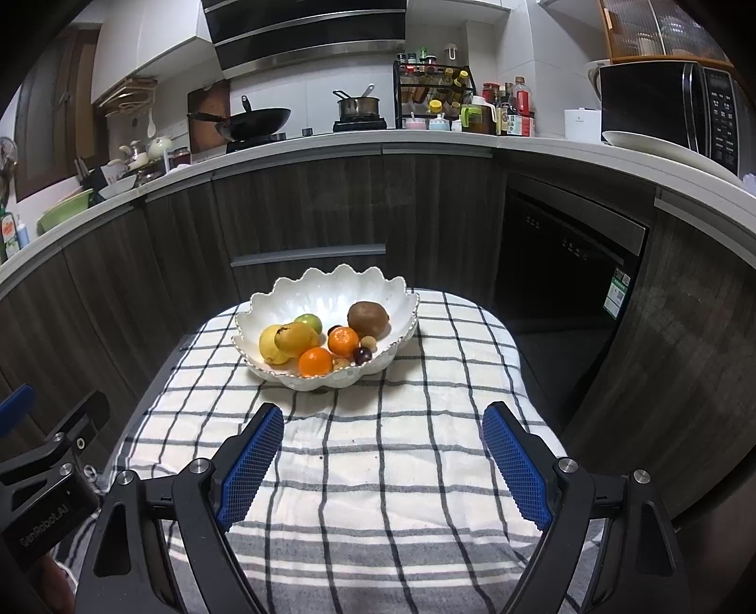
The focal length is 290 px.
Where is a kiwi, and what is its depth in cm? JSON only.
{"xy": [368, 318], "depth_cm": 43.8}
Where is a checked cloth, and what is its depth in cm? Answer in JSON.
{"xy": [384, 506], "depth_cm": 24.9}
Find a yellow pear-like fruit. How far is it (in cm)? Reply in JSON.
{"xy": [271, 354], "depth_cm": 39.0}
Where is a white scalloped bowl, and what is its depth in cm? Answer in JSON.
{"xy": [326, 295], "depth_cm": 54.0}
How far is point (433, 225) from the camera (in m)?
0.93
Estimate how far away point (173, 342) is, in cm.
109.0
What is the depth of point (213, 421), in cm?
33.4
